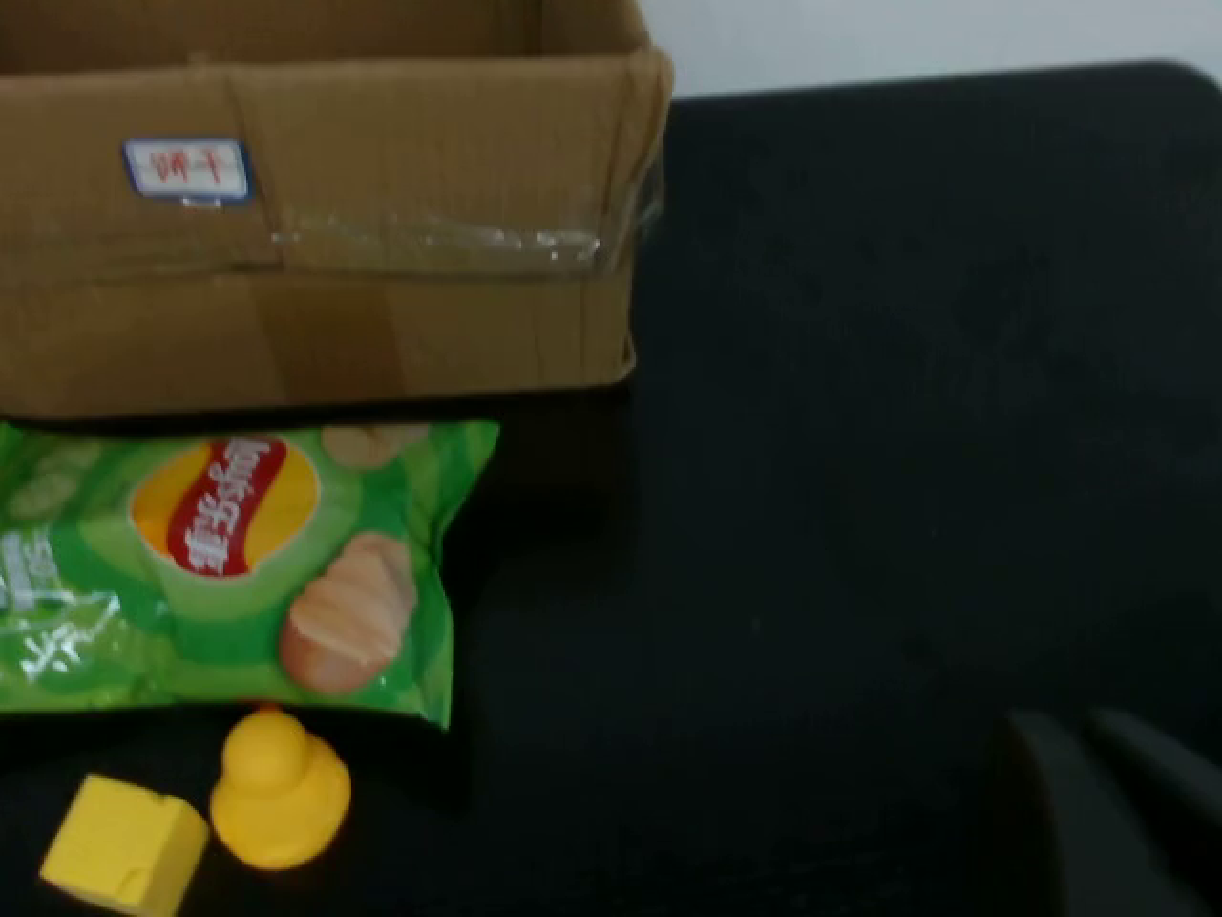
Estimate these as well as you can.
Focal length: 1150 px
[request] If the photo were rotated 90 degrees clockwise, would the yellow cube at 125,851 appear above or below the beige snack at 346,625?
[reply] Above.
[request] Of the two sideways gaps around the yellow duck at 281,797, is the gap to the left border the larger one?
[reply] No.
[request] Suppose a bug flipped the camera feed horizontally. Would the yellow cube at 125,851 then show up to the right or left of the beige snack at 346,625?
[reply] Right.
